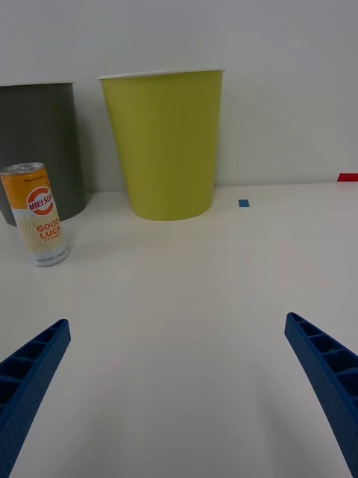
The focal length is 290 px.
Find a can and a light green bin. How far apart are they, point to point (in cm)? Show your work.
Can: pixel (29, 193), depth ≈ 35.4 cm
Light green bin: pixel (167, 138), depth ≈ 44.7 cm
Offset across the image ≈ 19.2 cm
Depth offset = 44.7 - 35.4 = 9.3 cm
Total distance = sqrt(offset across the image^2 + depth offset^2) = sqrt(19.2^2 + 9.3^2) = 21.3 cm
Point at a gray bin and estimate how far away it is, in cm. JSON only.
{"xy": [29, 123], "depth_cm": 45.3}
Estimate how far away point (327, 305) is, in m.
0.31
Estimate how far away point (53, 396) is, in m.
0.23
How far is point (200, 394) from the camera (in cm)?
22.9
